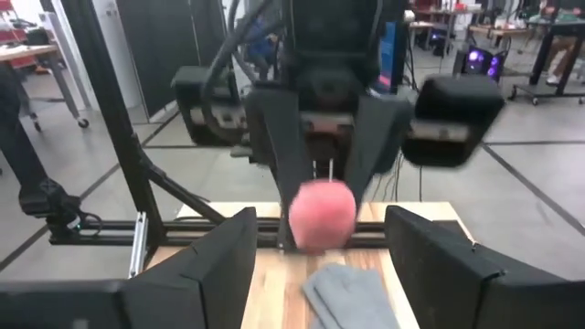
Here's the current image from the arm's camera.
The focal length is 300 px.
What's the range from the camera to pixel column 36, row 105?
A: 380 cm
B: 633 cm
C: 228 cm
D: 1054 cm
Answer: A
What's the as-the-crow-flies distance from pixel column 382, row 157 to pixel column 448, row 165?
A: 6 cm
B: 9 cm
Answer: A
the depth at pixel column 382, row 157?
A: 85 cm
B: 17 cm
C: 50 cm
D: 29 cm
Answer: B
